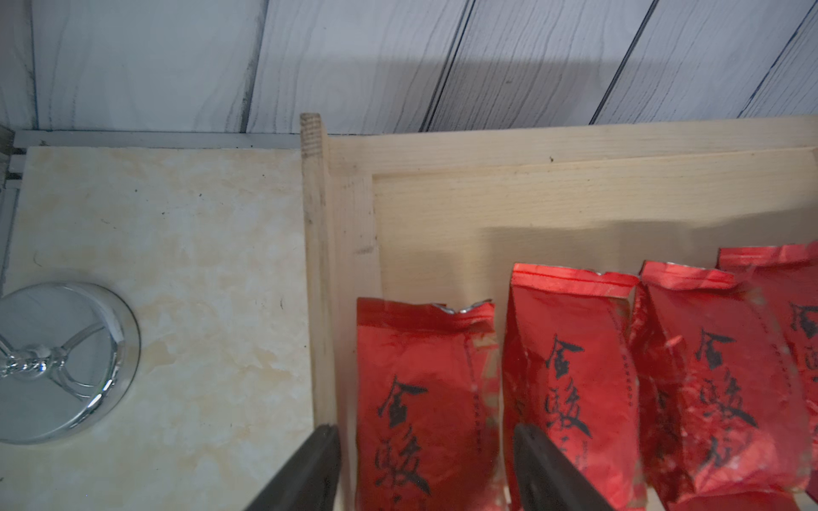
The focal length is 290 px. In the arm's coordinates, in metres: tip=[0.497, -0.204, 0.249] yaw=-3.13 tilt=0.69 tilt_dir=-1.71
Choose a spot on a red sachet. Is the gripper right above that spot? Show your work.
Red sachet: at (427, 348)
Going straight down, the gripper lands at: (419, 432)
Gap right in the picture ≈ 0.002 m
Gap up in the picture ≈ 0.026 m
Picture right, in the arm's axes = (cos(yaw), sin(yaw)) = (cos(-3.13), sin(-3.13)) = (-1.000, -0.012)
Picture up, in the arm's axes = (-sin(yaw), cos(yaw)) = (0.012, -1.000)
Move = gap right * picture right + gap up * picture up = 0.002 * (-1.000, -0.012) + 0.026 * (0.012, -1.000) = (-0.002, -0.026) m
Goal = tip + move = (0.497, -0.204) + (-0.002, -0.026) = (0.495, -0.230) m
Length of the move = sqrt((-0.002)^2 + (-0.026)^2) = 0.026 m
Lined up (within 0.02 m)? 0.026 >= 0.02, so no
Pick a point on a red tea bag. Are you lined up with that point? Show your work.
Red tea bag: at (725, 433)
Going straight down, the gripper lands at: (419, 432)
Gap right in the picture ≈ 0.114 m
Gap up in the picture ≈ -0.003 m
Picture right, in the arm's axes = (cos(yaw), sin(yaw)) = (cos(-3.13), sin(-3.13)) = (-1.000, -0.012)
Picture up, in the arm's axes = (-sin(yaw), cos(yaw)) = (0.012, -1.000)
Move = gap right * picture right + gap up * picture up = 0.114 * (-1.000, -0.012) + (-0.003) * (0.012, -1.000) = (-0.114, 0.002) m
Goal = tip + move = (0.497, -0.204) + (-0.114, 0.002) = (0.383, -0.202) m
Length of the move = sqrt((-0.114)^2 + 0.002^2) = 0.114 m
Lined up (within 0.02 m)? 0.114 >= 0.02, so no
